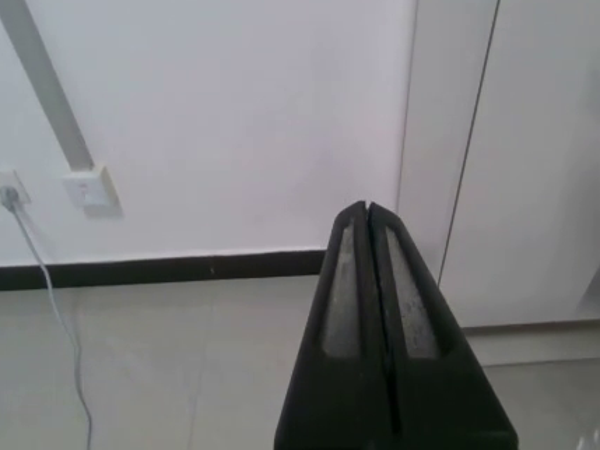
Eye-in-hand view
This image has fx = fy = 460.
The distance separating the surface at x=501, y=236 and the surface at x=136, y=269 is roughly seven hundred seventeen millimetres.
The distance between the camera and the surface at x=354, y=139 comes out to seven hundred ninety millimetres.
Going straight from the surface at x=143, y=435 to the surface at x=37, y=260 covers four hundred thirty-one millimetres.
